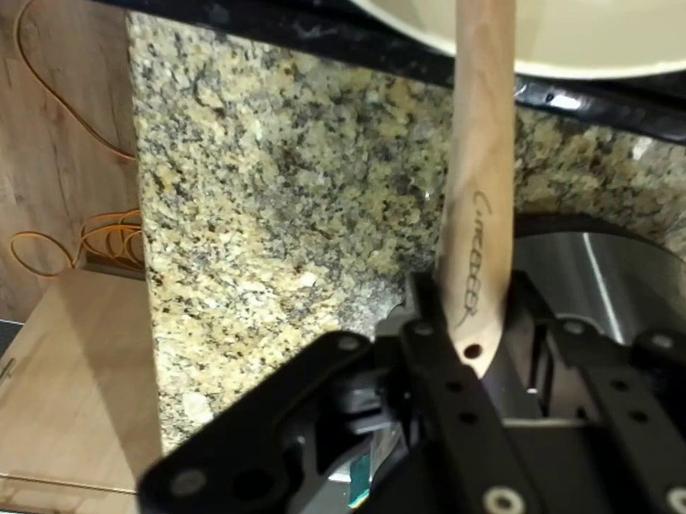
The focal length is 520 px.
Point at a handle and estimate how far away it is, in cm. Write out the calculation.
Position in the image: (477, 218)
Opposite edges: (446, 184), (512, 189)
Apparent size = sqrt((512 - 446)**2 + (189 - 184)**2) = 66 px
Real size ~ 2.0 cm
Depth = focal length * real size / apparent size = 520 * 2.0 / 66 = 15.8 cm
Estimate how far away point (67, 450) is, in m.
1.157
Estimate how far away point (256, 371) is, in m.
0.527
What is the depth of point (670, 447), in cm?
8.0
